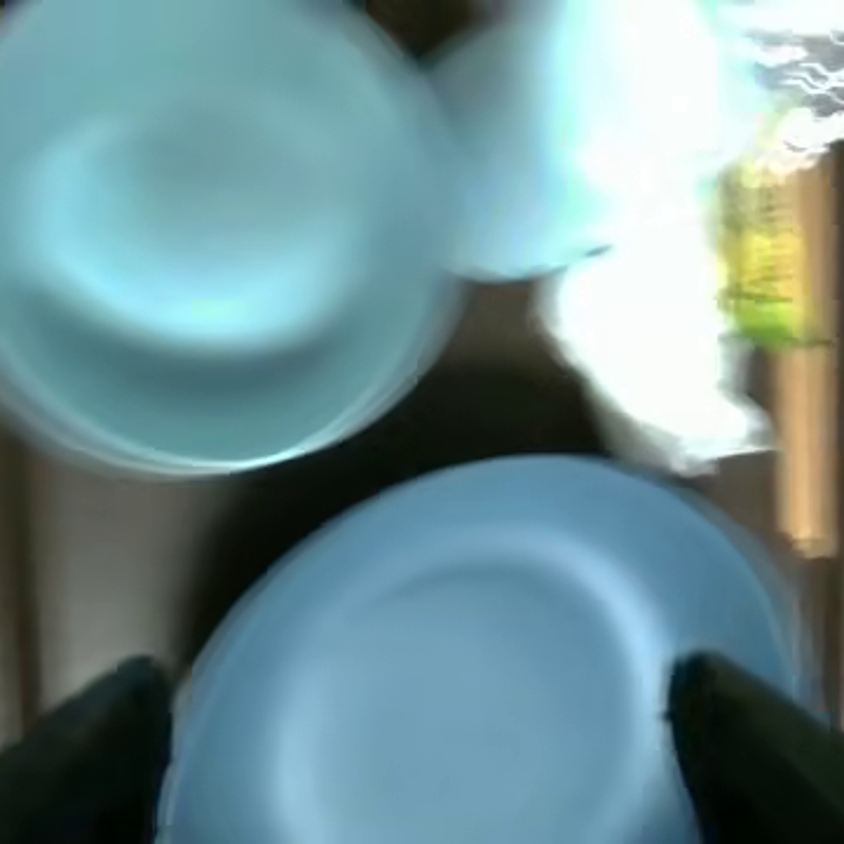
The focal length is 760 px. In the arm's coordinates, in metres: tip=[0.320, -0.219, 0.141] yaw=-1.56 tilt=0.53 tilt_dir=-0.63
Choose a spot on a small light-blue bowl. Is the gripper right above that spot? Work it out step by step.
Small light-blue bowl: at (195, 259)
Spot straight below the gripper: (259, 513)
Error right in the picture ≈ -0.019 m
Error up in the picture ≈ 0.076 m
Picture right, in the arm's axes = (cos(yaw), sin(yaw)) = (cos(-1.56), sin(-1.56)) = (0.011, -1.000)
Picture up, in the arm's axes = (-sin(yaw), cos(yaw)) = (1.000, 0.011)
Move = error right × picture right + error up × picture up = -0.019 × (0.011, -1.000) + 0.076 × (1.000, 0.011) = (0.076, 0.020) m
Goal = tip + move = (0.320, -0.219) + (0.076, 0.020) = (0.396, -0.199) m
Length of the move = √(0.076² + 0.020²) = 0.079 m
Lined up (within 0.02 m)? 0.079 ≥ 0.02, so no
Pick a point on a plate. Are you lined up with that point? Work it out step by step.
Plate: at (465, 634)
Spot straight below the gripper: (259, 513)
Error right in the picture ≈ 0.068 m
Error up in the picture ≈ -0.043 m
Picture right, in the arm's axes = (cos(yaw), sin(yaw)) = (cos(-1.56), sin(-1.56)) = (0.011, -1.000)
Picture up, in the arm's axes = (-sin(yaw), cos(yaw)) = (1.000, 0.011)
Move = error right × picture right + error up × picture up = 0.068 × (0.011, -1.000) + (-0.043) × (1.000, 0.011) = (-0.042, -0.068) m
Goal = tip + move = (0.320, -0.219) + (-0.042, -0.068) = (0.278, -0.287) m
Length of the move = √((-0.042)² + (-0.068)²) = 0.080 m
Lined up (within 0.02 m)? 0.080 ≥ 0.02, so no
